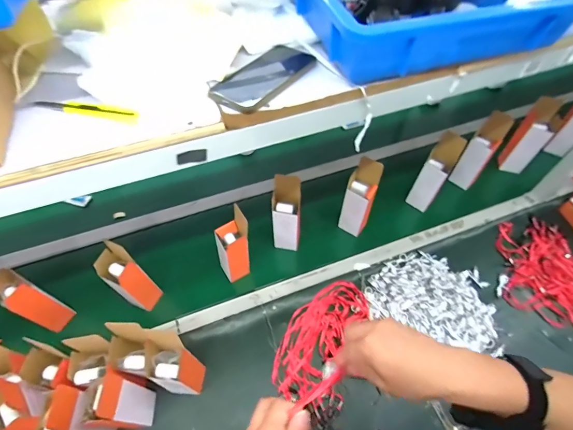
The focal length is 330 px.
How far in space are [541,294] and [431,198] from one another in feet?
1.157

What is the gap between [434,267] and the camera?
854 millimetres

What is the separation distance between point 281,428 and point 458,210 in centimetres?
110.1

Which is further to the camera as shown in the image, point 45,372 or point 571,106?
point 571,106

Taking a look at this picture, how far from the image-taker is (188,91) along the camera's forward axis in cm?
45.4

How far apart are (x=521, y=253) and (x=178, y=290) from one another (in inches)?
43.57

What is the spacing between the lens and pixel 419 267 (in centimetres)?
86.6

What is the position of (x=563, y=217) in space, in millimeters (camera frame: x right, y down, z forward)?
(806, 8, 947)

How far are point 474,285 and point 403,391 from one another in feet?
1.938

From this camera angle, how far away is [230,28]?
479 millimetres

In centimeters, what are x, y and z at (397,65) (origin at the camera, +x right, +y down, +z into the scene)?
(14.4, -19.5, 42.3)

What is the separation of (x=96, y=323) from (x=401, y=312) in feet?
2.670

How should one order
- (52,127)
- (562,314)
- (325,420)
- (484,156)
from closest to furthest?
(52,127) < (325,420) < (562,314) < (484,156)

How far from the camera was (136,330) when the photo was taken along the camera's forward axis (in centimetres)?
58.9

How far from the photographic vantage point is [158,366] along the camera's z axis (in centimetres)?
58.4

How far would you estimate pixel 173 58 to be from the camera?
1.513ft

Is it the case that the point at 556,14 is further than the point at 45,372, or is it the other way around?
the point at 45,372

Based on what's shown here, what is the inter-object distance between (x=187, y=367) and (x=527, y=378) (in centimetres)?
60.2

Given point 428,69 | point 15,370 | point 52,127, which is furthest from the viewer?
point 15,370

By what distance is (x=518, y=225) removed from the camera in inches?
36.66

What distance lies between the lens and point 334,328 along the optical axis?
2.574 ft

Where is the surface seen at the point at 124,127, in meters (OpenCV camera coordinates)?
(-0.199, -0.107, 0.399)

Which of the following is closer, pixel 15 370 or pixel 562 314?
pixel 15 370
